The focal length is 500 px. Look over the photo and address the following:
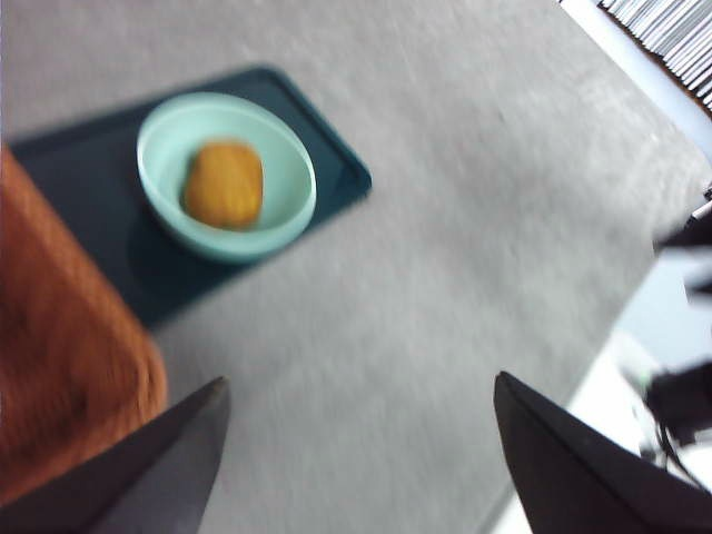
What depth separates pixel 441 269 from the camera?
466mm

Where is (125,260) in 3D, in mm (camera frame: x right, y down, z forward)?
(-164, -5, 348)

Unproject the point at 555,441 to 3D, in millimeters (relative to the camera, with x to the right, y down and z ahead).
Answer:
(34, 31, 89)

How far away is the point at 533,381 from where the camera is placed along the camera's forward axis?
44.9 centimetres

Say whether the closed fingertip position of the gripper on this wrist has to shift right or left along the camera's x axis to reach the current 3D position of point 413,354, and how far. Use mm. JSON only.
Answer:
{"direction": "right", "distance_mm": 39}

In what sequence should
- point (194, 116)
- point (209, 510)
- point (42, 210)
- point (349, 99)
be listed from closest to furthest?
point (42, 210) → point (209, 510) → point (194, 116) → point (349, 99)

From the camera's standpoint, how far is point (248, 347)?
0.357 m

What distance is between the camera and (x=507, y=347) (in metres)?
0.455

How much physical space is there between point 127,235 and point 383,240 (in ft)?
0.680

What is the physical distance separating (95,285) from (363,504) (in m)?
0.217

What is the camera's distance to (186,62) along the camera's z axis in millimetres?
456

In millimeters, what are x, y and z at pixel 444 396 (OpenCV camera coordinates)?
(64, 103, 404)

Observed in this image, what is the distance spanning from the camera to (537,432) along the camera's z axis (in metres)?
0.096

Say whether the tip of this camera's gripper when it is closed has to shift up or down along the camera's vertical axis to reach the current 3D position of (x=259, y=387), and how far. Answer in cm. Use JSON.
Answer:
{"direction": "down", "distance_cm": 5.3}

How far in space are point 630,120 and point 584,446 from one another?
2.649 feet

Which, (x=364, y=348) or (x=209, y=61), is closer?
(x=364, y=348)

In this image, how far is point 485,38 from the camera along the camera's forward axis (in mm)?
697

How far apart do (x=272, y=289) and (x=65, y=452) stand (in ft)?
0.573

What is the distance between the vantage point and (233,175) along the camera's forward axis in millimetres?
362

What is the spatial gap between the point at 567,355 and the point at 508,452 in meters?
0.404

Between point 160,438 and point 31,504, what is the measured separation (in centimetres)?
2.2

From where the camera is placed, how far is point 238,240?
1.101 feet

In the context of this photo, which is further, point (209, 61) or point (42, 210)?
point (209, 61)

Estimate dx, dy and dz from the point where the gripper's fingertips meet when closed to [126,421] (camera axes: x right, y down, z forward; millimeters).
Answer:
(-118, 46, 126)

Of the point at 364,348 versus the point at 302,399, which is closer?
the point at 302,399

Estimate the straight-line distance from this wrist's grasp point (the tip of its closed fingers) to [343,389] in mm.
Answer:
255

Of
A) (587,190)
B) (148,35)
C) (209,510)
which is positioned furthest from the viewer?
(587,190)
